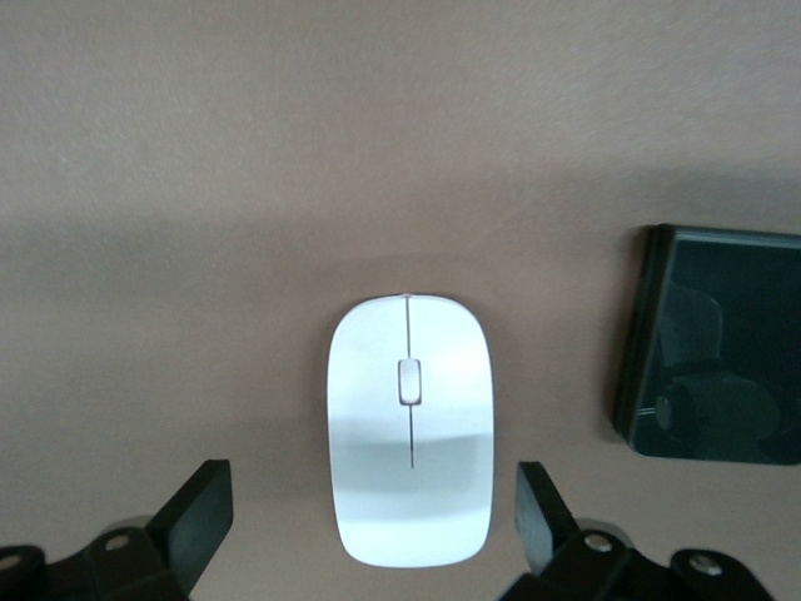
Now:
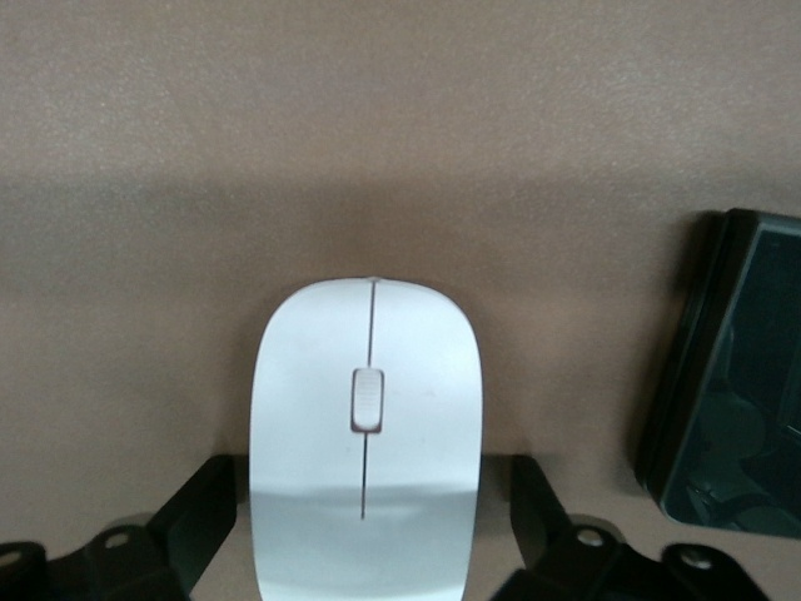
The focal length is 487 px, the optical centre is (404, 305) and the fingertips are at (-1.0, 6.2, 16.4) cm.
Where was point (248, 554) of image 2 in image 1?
[329, 498]
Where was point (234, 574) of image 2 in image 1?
[318, 518]
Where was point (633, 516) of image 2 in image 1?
[616, 459]
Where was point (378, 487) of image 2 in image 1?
[422, 443]
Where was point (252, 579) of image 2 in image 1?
[332, 519]
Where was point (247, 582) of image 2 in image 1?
[326, 527]
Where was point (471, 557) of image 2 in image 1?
[493, 490]
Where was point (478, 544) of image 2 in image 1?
[498, 479]
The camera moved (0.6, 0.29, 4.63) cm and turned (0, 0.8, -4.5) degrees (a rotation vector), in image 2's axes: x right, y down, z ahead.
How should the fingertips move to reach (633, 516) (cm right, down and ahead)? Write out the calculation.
In image 1: (616, 459)
Lens distortion: small
With the camera's turn undone = (616, 459) rotated by (0, -0.8, 4.5) degrees = (595, 474)
Shift in y = 474 − 516 = -42 px
Pixels from centre = 474 − 305 = 169 px
Depth = (focal length × move down − pixels from centre × move ahead) ÷ shift = (487 × 0.29 − 169 × 4.63) ÷ (-42) = (141.23 − 782.47) ÷ (-42) = -641.24 ÷ (-42) = 15.3 cm
Right of the camera = (x − centre x) × depth ÷ focal length = (633 − 404) × 15.3 ÷ 487 = 7.2 cm
Down from the camera = (y − centre y) × depth ÷ focal length = (516 − 305) × 15.3 ÷ 487 = 6.6 cm
Offset = (right, down, depth) − fingertips = (7.2, 6.6, 15.3) − (-1.0, 6.2, 16.4) = (8.2, 0.4, -1.1) cm
Would the fingertips close on that exact spot? no
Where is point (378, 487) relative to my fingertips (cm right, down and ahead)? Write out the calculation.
In image 1: (422, 443)
Lens distortion: small
With the camera's turn undone = (422, 443) rotated by (0, -0.8, 4.5) degrees = (404, 444)
Shift in y = 444 − 487 = -43 px
Pixels from centre = 444 − 305 = 139 px
Depth = (focal length × move down − pixels from centre × move ahead) ÷ shift = (487 × 0.29 − 139 × 4.63) ÷ (-43) = (141.23 − 643.57) ÷ (-43) = -502.34 ÷ (-43) = 11.7 cm
Right of the camera = (x − centre x) × depth ÷ focal length = (378 − 404) × 11.7 ÷ 487 = -0.6 cm
Down from the camera = (y − centre y) × depth ÷ focal length = (487 − 305) × 11.7 ÷ 487 = 4.4 cm
Offset = (right, down, depth) − fingertips = (-0.6, 4.4, 11.7) − (-1.0, 6.2, 16.4) = (0.4, -1.8, -4.7) cm
Would the fingertips close on that exact spot? no
